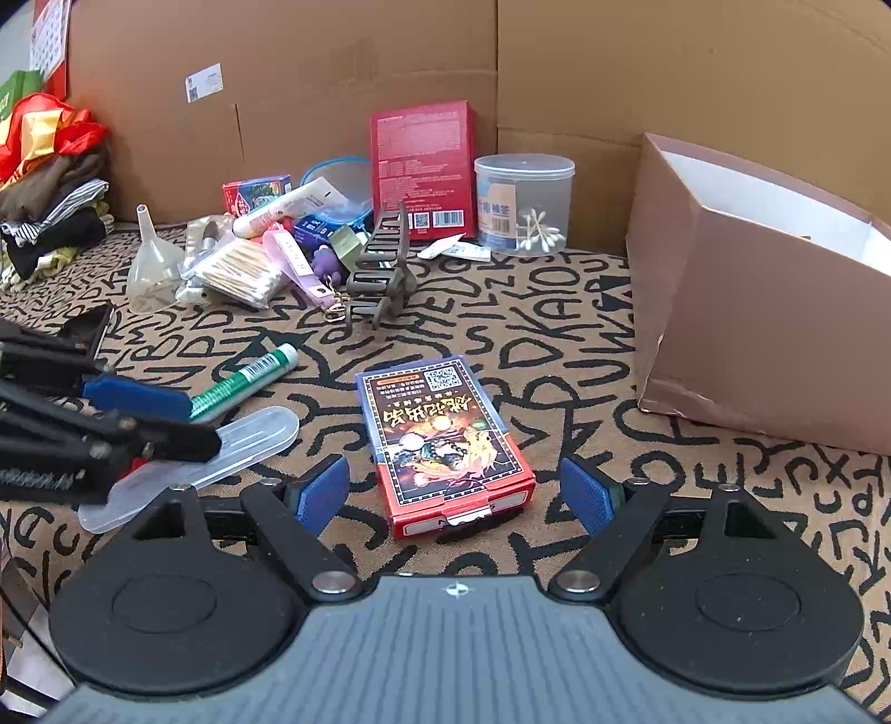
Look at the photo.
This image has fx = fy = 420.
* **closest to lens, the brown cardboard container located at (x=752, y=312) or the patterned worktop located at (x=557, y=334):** The brown cardboard container
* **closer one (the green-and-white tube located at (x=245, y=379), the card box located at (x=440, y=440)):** The card box
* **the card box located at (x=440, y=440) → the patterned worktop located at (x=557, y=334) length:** 135 millimeters
